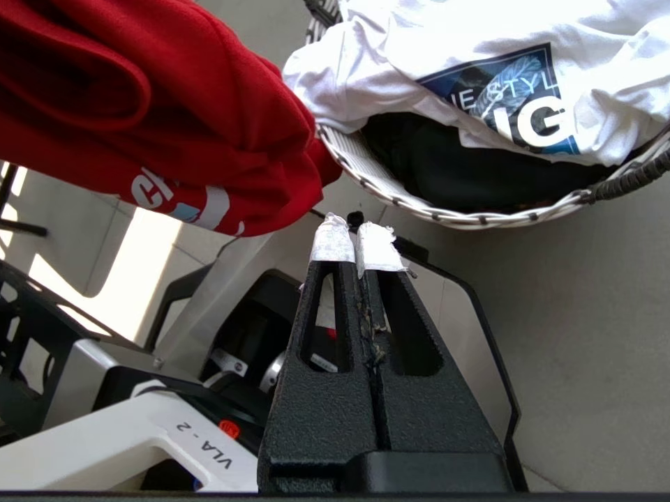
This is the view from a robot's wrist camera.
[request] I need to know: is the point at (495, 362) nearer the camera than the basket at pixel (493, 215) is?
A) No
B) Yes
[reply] A
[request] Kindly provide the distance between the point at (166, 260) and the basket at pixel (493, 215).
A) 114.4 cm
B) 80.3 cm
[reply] B
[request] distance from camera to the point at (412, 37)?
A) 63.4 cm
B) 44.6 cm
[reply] B
